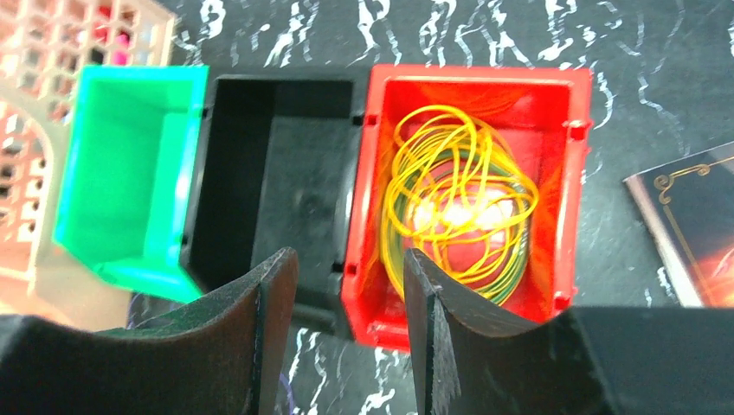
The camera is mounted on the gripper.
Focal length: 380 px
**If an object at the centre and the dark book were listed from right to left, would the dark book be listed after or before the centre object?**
before

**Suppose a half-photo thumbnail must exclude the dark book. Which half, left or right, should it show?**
left

